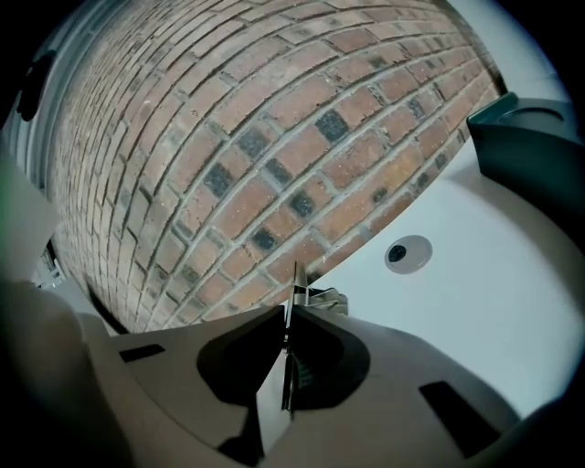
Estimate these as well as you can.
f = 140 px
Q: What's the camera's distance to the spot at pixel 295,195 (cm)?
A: roughly 20.3 centimeters
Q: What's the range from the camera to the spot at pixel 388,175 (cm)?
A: roughly 18.9 centimeters
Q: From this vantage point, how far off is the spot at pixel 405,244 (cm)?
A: roughly 14.8 centimeters
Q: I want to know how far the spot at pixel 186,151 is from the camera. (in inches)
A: roughly 6.9 inches
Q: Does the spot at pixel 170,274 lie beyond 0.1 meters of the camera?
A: yep
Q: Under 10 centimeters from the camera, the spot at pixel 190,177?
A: nope
